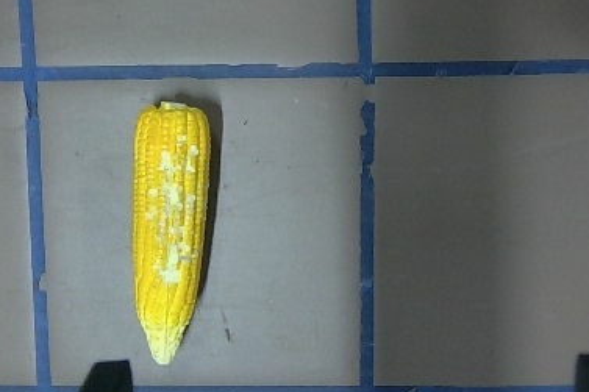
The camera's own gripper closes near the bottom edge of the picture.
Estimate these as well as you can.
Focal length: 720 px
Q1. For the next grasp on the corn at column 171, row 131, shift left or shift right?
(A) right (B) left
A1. (B) left

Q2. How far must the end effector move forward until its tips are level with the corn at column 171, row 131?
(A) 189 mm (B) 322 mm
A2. (B) 322 mm

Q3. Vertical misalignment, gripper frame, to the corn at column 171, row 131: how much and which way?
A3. Up 12 mm.

